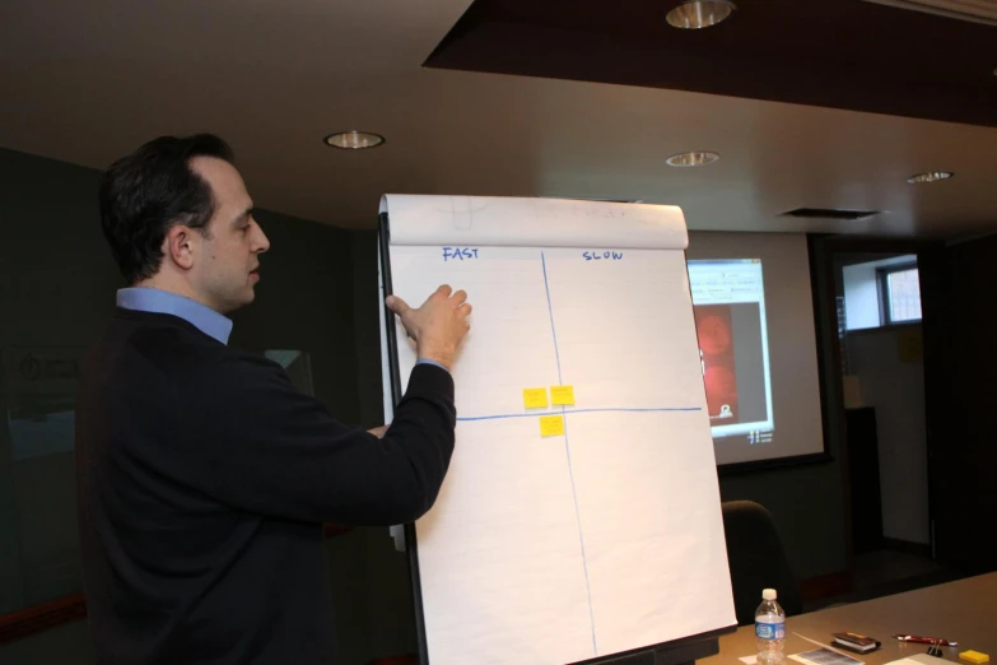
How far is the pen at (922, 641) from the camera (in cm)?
176.9
